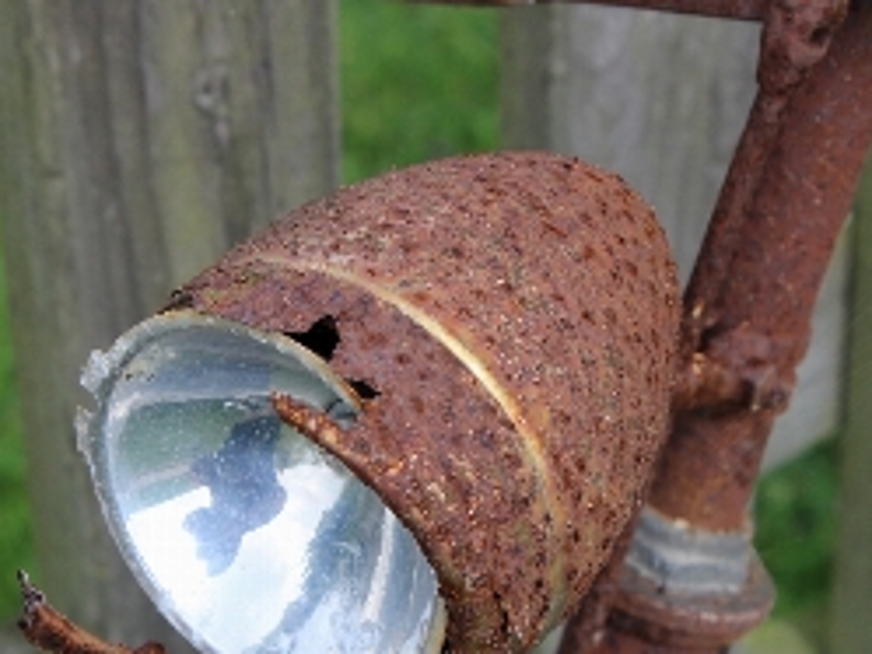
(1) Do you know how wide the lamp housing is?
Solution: 8.0 centimetres
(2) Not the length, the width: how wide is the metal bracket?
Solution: 3.2 centimetres
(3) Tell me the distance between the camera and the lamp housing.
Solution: 48.1 centimetres
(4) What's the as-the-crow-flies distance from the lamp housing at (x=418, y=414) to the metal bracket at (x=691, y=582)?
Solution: 16.0 centimetres
